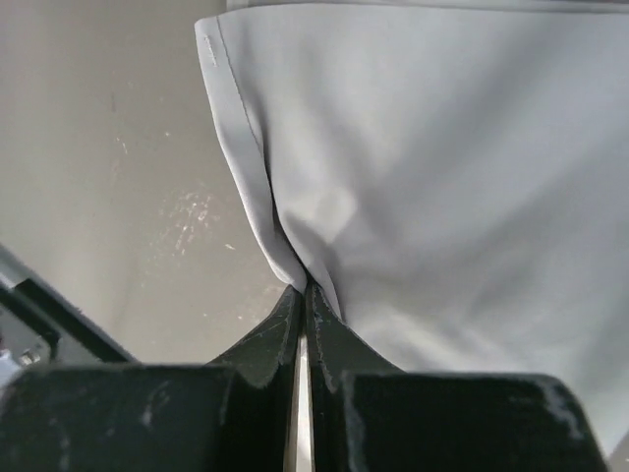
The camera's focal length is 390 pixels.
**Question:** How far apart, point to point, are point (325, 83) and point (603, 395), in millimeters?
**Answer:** About 130 millimeters

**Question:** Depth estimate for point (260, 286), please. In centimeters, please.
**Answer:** About 16.7 centimeters

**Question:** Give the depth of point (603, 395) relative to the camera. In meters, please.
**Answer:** About 0.121 meters

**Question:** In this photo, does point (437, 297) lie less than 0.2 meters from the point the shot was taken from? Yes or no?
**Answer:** Yes

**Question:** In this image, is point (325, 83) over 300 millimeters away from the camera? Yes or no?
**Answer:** No

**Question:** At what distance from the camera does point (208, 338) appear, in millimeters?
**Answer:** About 205 millimeters

